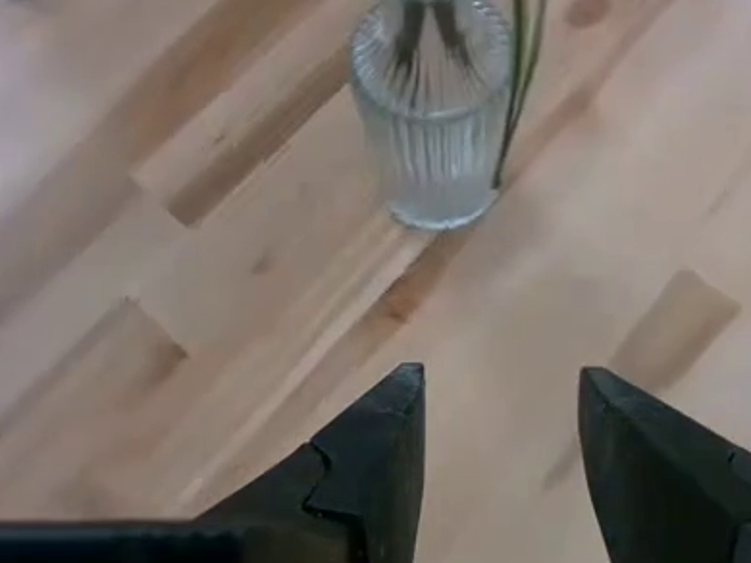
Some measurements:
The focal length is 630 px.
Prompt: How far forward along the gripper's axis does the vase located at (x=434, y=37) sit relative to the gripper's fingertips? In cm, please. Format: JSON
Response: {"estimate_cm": 11}

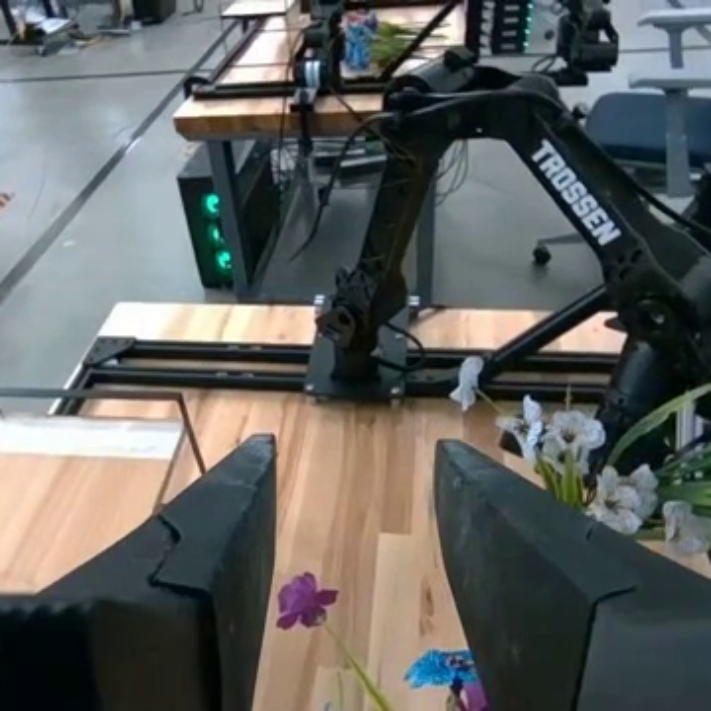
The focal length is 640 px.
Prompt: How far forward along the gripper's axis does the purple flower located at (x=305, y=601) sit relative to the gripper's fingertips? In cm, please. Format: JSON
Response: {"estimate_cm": 19}

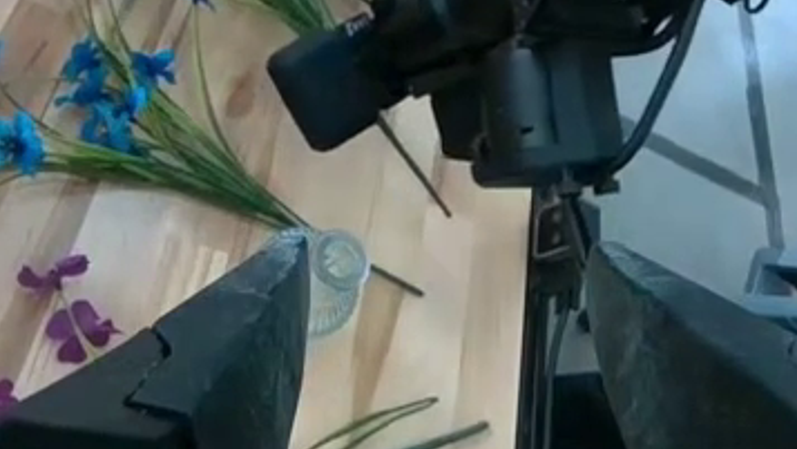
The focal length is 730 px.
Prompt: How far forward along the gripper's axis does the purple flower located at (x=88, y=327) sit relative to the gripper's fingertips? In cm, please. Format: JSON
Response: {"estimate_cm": 23}

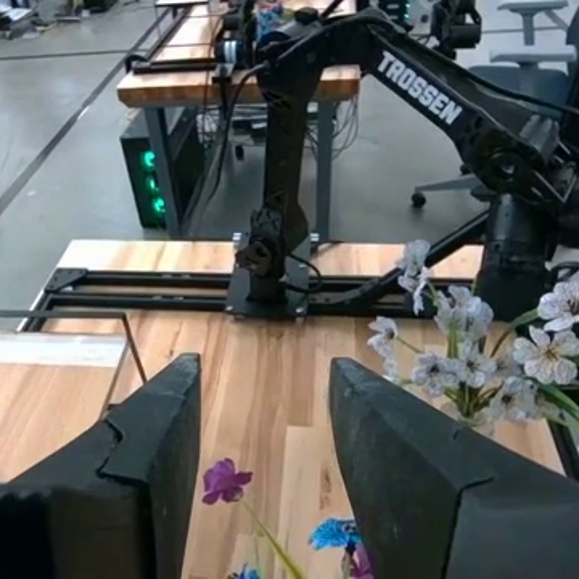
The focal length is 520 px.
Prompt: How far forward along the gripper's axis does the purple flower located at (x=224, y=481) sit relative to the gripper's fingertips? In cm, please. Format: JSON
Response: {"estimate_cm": 19}

